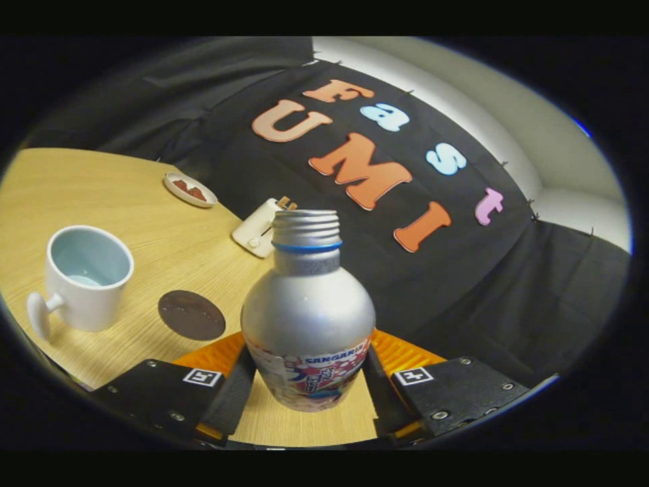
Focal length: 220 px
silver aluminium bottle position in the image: 307,318
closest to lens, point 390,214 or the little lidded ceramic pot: Little lidded ceramic pot not found
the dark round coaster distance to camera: 24.3 centimeters
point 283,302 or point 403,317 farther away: Point 403,317
